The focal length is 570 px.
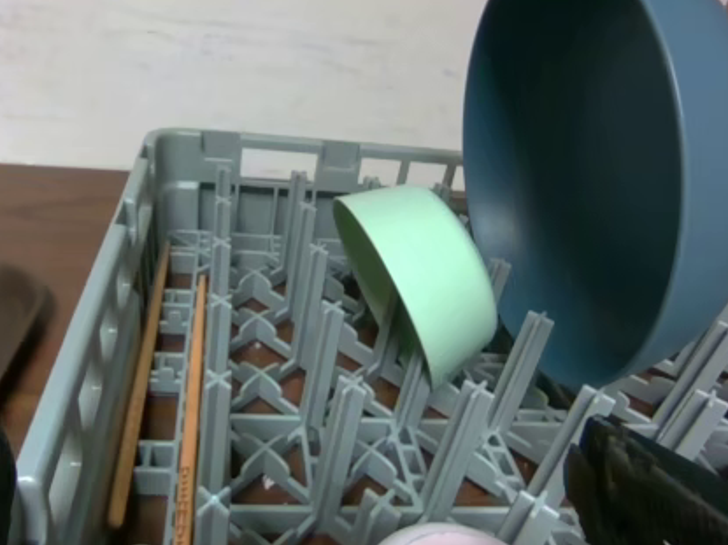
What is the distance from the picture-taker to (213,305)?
25.4 centimetres

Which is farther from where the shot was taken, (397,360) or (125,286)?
(397,360)

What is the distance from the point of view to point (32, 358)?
1.041 ft

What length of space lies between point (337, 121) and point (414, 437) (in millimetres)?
369

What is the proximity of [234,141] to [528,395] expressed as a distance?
268mm

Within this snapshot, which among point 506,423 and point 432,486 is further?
point 506,423

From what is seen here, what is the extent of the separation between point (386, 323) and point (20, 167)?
1.369 feet

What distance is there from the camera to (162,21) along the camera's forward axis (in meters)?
0.494

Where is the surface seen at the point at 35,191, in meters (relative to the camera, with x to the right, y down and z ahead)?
(-0.304, -0.075, 0.489)

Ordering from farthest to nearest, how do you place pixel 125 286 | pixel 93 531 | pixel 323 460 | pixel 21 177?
pixel 21 177 > pixel 125 286 > pixel 323 460 > pixel 93 531

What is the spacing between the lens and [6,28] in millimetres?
465

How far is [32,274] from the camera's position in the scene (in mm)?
388

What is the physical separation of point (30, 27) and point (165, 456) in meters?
0.424

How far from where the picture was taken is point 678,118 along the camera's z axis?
0.183 meters

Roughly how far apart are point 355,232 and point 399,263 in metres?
0.080

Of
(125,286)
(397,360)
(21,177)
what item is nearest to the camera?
(125,286)

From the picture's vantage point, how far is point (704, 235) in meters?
0.194

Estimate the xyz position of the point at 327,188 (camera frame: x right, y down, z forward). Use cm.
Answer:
(-3.0, -6.7, 45.2)

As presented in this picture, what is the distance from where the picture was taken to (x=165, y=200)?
1.366ft

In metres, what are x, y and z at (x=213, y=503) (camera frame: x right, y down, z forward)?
(-0.044, 0.068, 0.163)

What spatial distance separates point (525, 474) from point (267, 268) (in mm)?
220

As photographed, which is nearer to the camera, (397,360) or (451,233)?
(451,233)

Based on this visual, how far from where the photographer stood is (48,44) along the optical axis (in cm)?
48.0
